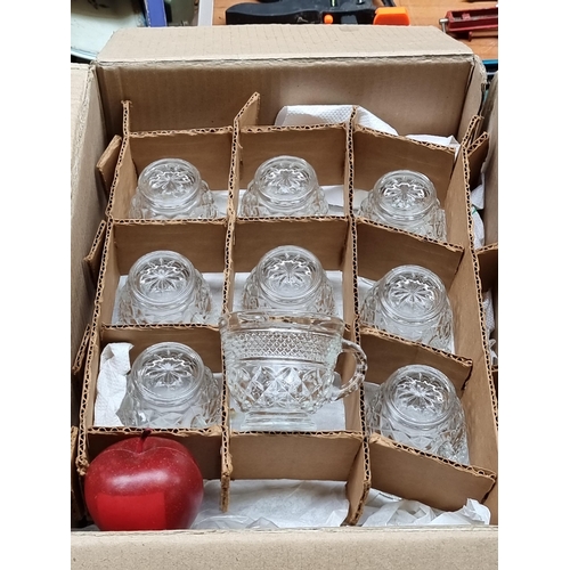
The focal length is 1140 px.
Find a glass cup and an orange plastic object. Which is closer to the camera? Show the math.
Glass cup: at (285, 366), depth ≈ 90.5 cm
Orange plastic object: at (391, 16), depth ≈ 126.1 cm
Comparison: 90.5 < 126.1
Answer: glass cup
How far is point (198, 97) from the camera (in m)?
1.12
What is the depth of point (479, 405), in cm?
95.4
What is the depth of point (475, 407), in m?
0.96
